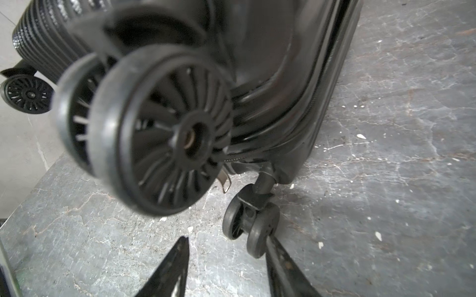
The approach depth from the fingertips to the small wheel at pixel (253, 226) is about 4.0 cm.
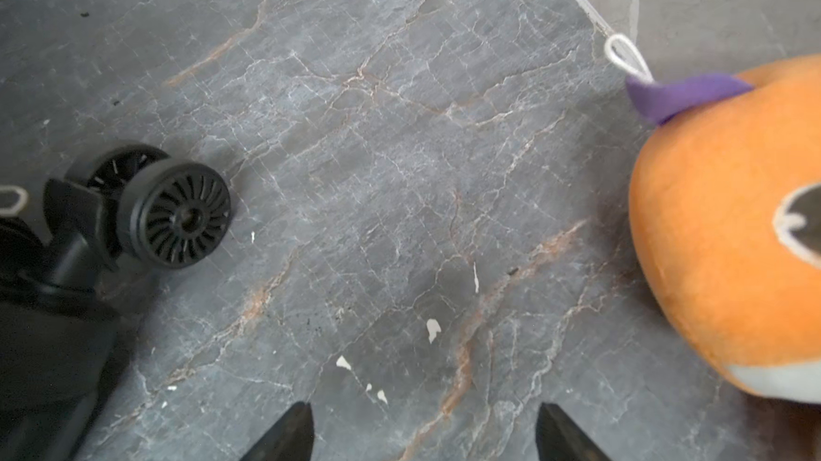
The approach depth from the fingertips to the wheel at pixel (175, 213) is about 7.3 cm.
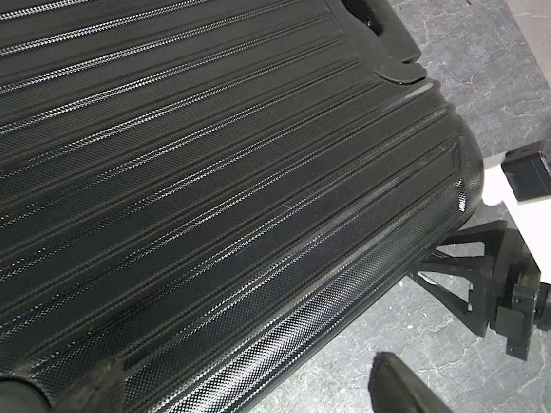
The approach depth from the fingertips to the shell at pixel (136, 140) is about 10.1 cm.
